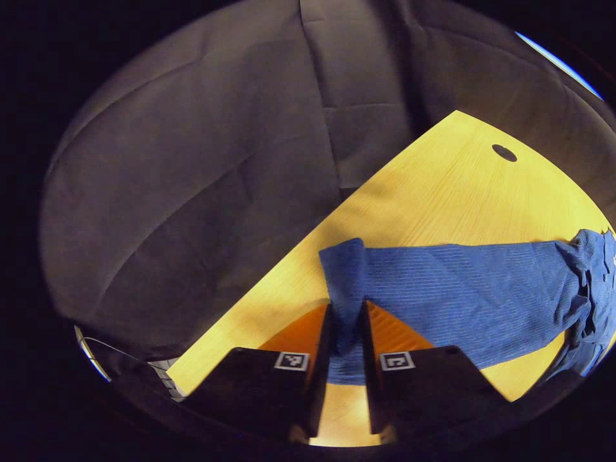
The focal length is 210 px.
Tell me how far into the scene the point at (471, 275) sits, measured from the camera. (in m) About 0.134 metres
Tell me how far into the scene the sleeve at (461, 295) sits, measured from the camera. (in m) About 0.127 metres
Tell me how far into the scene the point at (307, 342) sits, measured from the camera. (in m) About 0.091 metres
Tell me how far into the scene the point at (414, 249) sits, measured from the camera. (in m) About 0.159 metres
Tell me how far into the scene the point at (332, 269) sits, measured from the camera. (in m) About 0.158 metres
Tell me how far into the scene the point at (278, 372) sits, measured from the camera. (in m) About 0.063 metres
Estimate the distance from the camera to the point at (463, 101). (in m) About 0.254 metres
